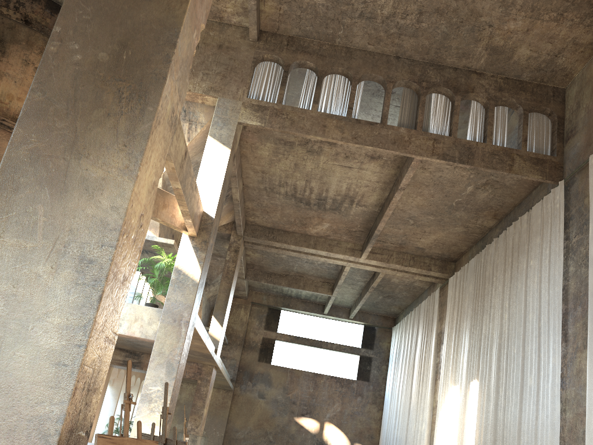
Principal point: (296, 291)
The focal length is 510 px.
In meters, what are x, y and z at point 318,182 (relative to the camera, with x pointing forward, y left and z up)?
(15.44, -0.68, 3.31)

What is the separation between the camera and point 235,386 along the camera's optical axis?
26.9 meters

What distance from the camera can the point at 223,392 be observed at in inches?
1043

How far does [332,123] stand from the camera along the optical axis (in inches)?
486

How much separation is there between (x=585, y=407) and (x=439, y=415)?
7967mm

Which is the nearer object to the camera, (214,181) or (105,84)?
(105,84)

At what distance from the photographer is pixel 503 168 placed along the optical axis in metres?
12.3

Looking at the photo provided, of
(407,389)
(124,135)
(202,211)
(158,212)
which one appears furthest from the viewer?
(407,389)

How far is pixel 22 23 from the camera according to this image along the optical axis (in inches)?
244

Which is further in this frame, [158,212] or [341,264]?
[341,264]

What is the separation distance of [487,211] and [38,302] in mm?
14103

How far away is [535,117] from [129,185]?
12.4m

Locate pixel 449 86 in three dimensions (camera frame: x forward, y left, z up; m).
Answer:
(12.87, -3.87, 5.18)

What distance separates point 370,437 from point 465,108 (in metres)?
16.8

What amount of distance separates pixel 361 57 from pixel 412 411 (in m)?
13.9

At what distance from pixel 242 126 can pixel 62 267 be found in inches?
407

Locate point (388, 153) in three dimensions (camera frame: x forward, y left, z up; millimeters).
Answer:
(13380, -2428, 3613)

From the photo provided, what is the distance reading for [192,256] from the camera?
11181 millimetres

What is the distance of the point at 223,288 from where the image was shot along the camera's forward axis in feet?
60.9

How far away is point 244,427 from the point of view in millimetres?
26379

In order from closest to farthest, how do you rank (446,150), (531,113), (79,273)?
(79,273)
(446,150)
(531,113)

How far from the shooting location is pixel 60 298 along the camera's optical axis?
3.82 meters

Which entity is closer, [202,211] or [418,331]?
[202,211]
